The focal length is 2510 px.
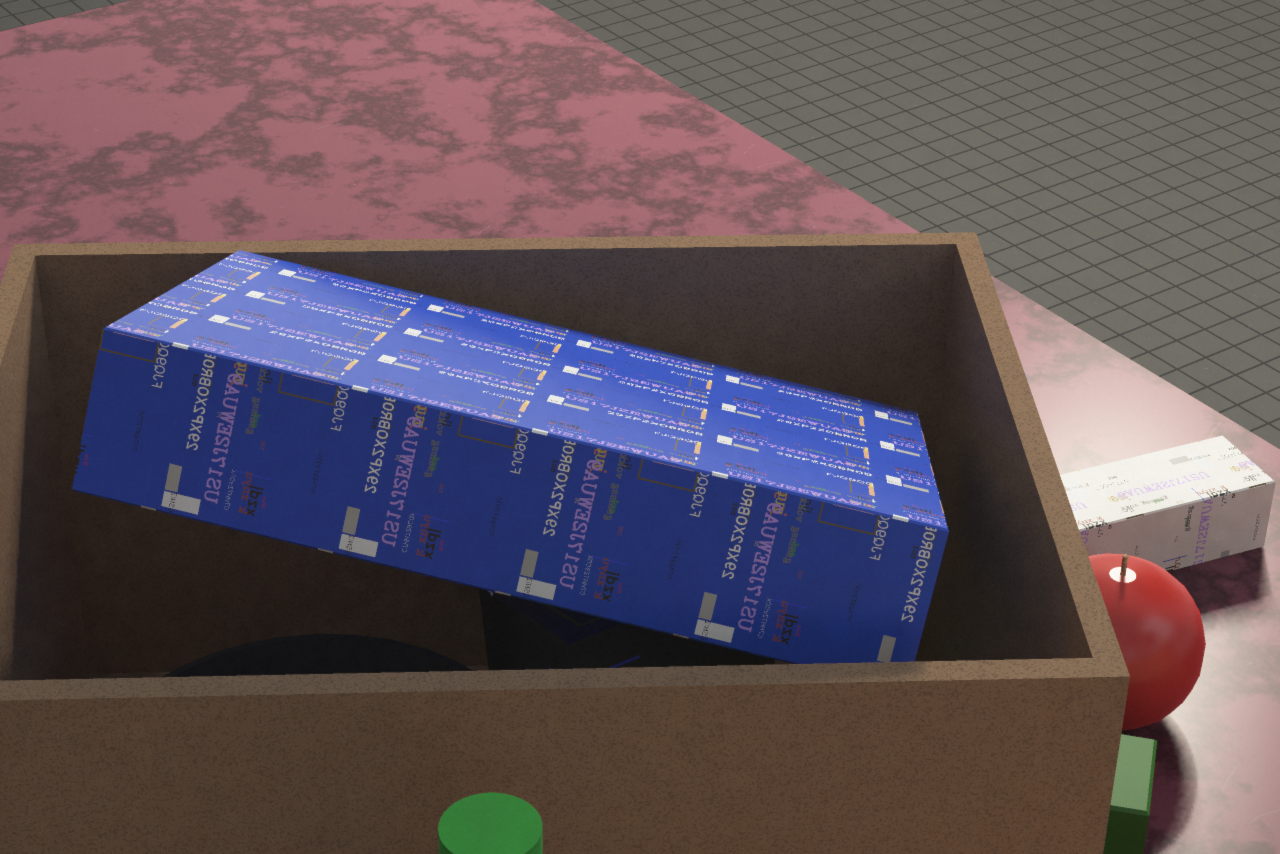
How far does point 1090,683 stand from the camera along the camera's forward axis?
2.638 ft

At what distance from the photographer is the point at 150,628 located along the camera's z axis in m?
1.132

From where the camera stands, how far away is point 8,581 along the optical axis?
963 mm

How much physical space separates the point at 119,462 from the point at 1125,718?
477mm

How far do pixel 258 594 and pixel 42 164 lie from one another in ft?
1.818

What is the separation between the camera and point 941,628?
1.097 m

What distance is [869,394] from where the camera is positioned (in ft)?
3.558

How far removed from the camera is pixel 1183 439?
1.329 meters

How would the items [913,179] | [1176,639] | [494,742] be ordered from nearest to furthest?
[494,742] → [1176,639] → [913,179]

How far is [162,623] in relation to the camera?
1.131m

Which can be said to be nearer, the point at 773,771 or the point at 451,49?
the point at 773,771

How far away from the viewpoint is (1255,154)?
3009 mm

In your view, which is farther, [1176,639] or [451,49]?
[451,49]

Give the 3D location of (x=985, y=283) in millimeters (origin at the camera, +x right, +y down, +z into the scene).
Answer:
(140, -58, 1019)

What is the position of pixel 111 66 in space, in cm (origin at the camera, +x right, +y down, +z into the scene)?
(-35.9, -24.5, 170.5)

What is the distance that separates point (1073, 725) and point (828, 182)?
80.2cm

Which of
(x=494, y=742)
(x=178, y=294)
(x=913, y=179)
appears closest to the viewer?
(x=494, y=742)

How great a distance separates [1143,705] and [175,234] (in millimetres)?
690

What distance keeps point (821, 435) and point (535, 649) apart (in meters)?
0.157

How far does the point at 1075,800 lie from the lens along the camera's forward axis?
83.1cm

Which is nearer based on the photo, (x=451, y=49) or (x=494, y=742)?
(x=494, y=742)

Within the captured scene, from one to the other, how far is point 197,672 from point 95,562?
0.091m

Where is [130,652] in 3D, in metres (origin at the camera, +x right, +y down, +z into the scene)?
(-0.231, 0.102, 1.139)
